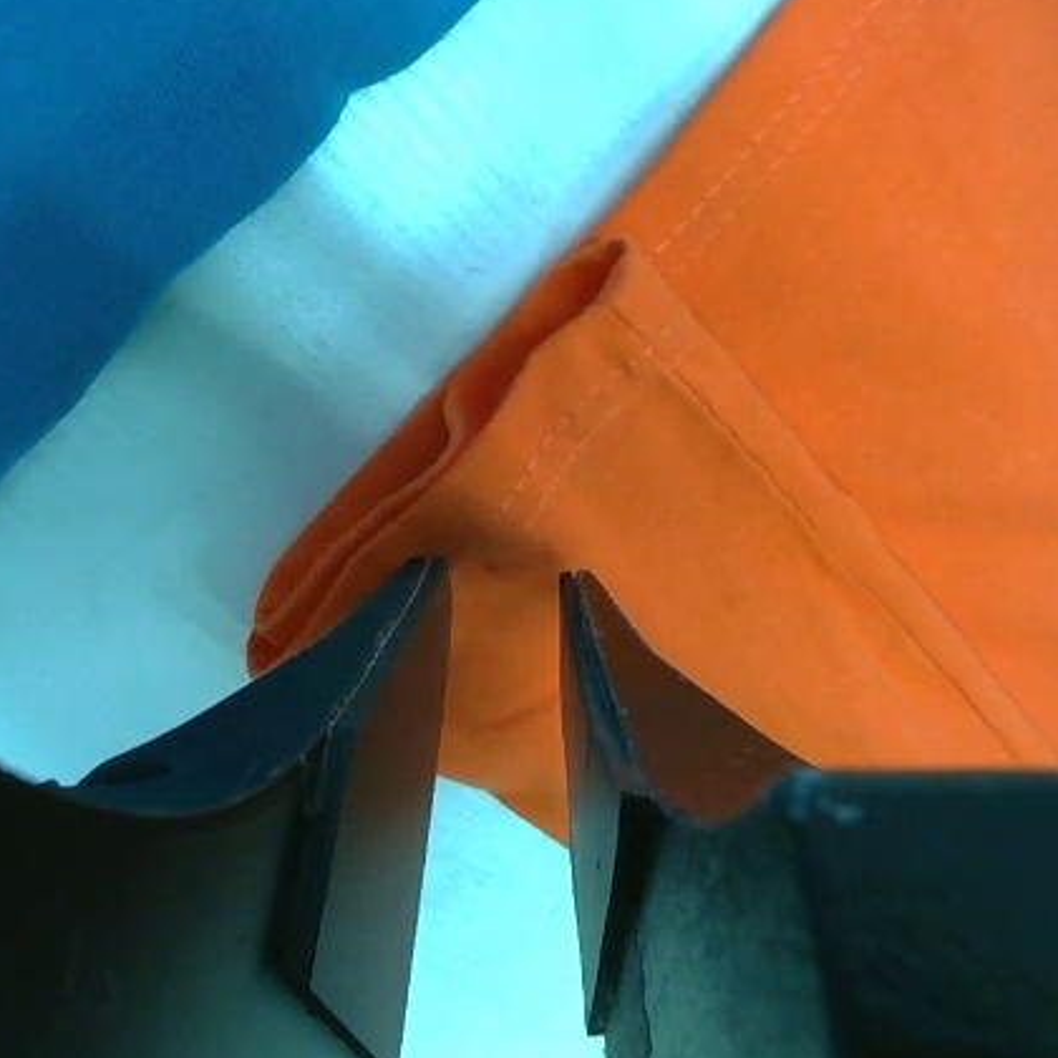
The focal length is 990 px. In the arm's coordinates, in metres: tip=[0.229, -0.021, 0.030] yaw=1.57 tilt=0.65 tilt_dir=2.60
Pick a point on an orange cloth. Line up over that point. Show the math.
Orange cloth: at (928, 404)
Going straight down, the gripper lands at: (479, 563)
Error right in the picture ≈ 0.091 m
Error up in the picture ≈ 0.016 m
Picture right, in the arm's axes = (cos(yaw), sin(yaw)) = (cos(1.57), sin(1.57)) = (0.001, 1.000)
Picture up, in the arm's axes = (-sin(yaw), cos(yaw)) = (-1.000, 0.001)
Move = error right × picture right + error up × picture up = 0.091 × (0.001, 1.000) + 0.016 × (-1.000, 0.001) = (-0.016, 0.091) m
New position = tip + move = (0.229, -0.021) + (-0.016, 0.091) = (0.213, 0.070) m
Distance to move = √((-0.016)² + 0.091²) = 0.092 m
Already lined up (within 0.02 m)? 0.092 ≥ 0.02, so no
